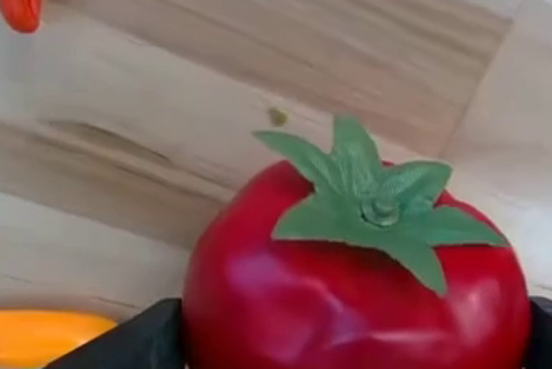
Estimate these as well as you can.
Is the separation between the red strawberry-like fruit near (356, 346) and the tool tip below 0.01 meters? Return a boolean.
false
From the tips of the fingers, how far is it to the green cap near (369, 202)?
27 millimeters
